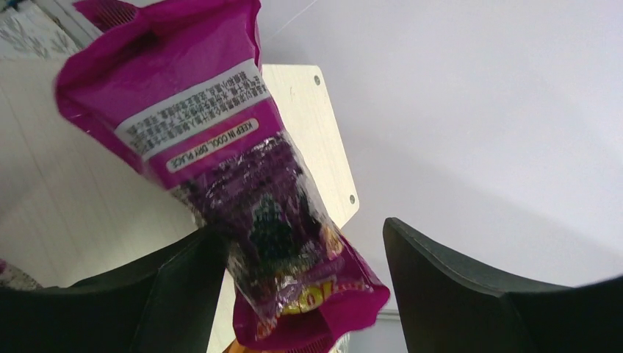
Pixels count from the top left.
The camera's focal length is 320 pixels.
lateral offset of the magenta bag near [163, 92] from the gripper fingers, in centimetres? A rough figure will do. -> Left: 5 cm.
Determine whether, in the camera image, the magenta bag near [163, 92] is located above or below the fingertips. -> Above.
